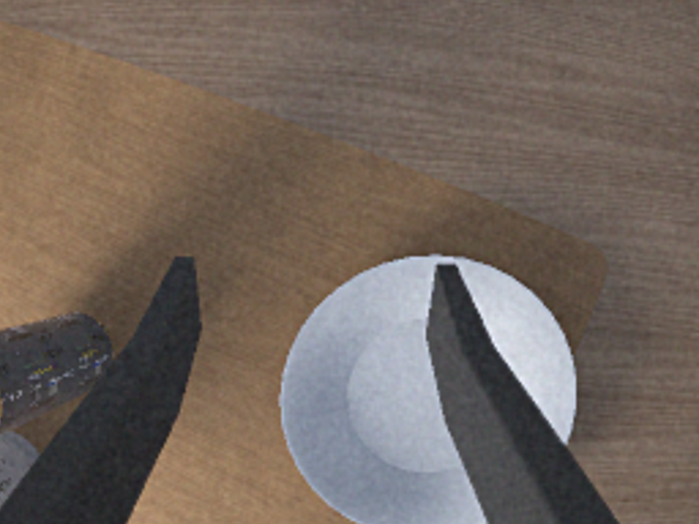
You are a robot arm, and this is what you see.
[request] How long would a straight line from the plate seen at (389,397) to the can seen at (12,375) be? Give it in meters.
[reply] About 0.212m, straight-line.
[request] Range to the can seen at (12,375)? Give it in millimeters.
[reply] Close to 256mm.
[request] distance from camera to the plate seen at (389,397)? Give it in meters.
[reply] Estimated at 0.355m.
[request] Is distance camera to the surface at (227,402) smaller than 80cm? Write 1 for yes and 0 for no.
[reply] 1
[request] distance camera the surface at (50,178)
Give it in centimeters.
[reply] Looks like 36.9cm.
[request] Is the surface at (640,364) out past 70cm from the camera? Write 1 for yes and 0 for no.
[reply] 0
